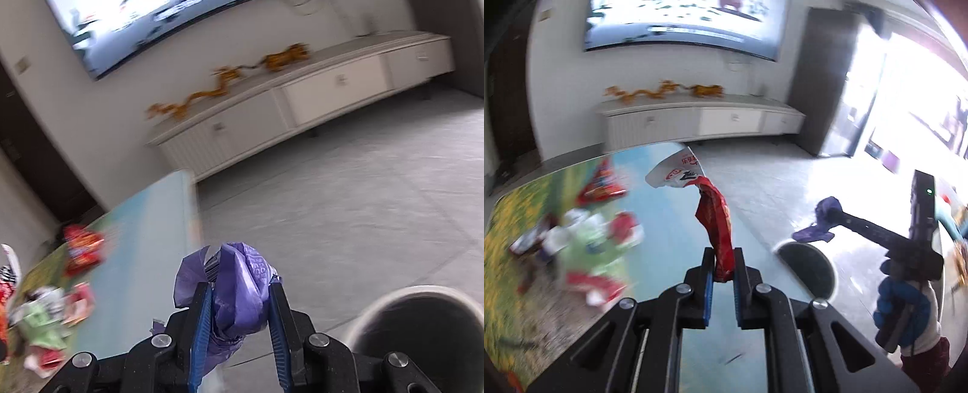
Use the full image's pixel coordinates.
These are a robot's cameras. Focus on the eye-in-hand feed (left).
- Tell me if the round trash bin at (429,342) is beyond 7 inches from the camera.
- yes
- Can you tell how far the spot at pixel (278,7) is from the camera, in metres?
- 1.157 metres
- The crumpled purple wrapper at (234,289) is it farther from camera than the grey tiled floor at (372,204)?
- no
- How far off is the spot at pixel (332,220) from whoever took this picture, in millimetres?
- 881 millimetres
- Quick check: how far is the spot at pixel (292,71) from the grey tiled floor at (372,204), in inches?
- 27.2 inches
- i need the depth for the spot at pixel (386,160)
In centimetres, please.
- 100.2 centimetres
